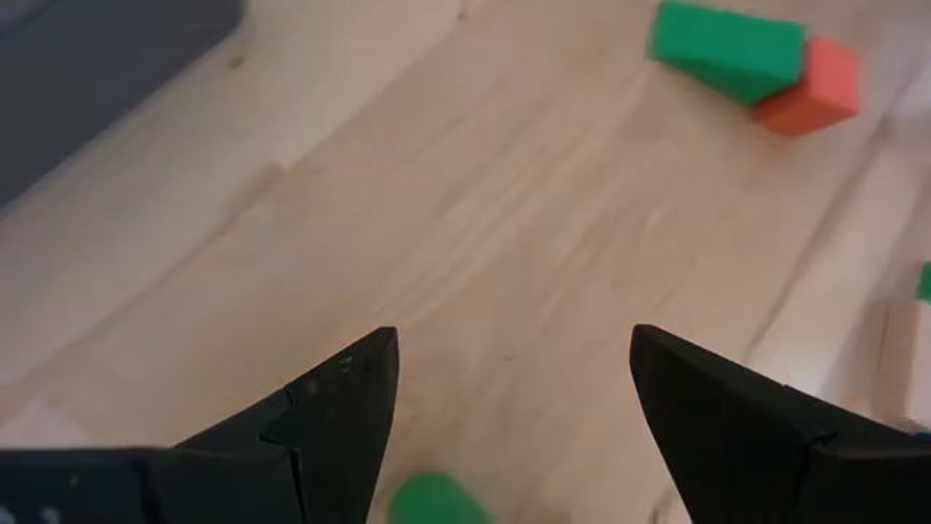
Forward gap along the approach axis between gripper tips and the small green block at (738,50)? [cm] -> 13.2
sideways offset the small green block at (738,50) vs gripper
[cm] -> right: 10.9
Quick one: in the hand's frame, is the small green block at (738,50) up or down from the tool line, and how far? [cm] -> up: 7.5
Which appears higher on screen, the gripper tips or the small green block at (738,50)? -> the small green block at (738,50)
